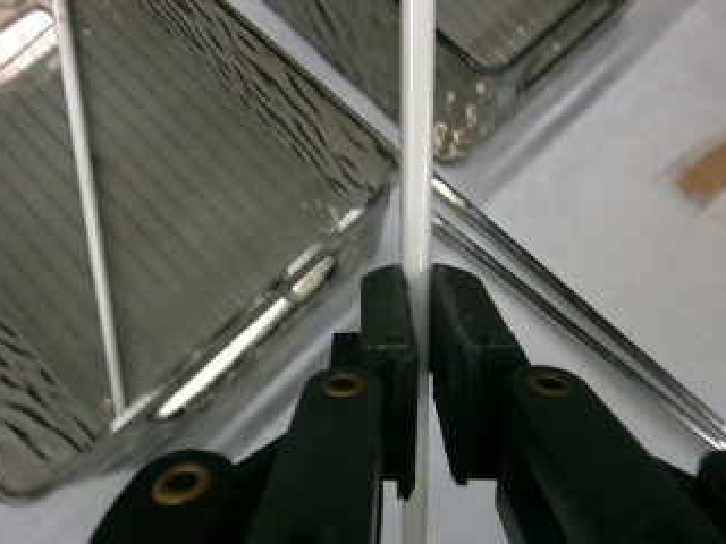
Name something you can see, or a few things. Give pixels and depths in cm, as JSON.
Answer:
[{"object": "white chopstick", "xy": [414, 137], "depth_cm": 9.0}]

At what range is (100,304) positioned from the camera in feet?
0.741

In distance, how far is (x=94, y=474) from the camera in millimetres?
156

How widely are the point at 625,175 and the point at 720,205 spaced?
51 millimetres

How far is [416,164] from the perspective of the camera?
8.9cm

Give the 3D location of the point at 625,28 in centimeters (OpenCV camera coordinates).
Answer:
(14.9, -13.9, 27.5)

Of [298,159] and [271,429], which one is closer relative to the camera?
[271,429]

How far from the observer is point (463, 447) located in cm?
7.3

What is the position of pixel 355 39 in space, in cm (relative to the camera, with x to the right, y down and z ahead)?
(-0.4, -10.7, 22.7)

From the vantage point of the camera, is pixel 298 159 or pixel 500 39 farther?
pixel 500 39

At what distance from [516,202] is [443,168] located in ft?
0.132

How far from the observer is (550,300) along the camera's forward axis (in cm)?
23.2

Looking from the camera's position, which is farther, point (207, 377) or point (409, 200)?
point (207, 377)

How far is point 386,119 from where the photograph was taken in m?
0.255

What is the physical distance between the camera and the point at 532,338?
0.745ft

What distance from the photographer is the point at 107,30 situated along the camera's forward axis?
0.872 feet

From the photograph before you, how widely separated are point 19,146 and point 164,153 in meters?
0.072

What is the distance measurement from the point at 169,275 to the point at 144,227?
2.7 cm
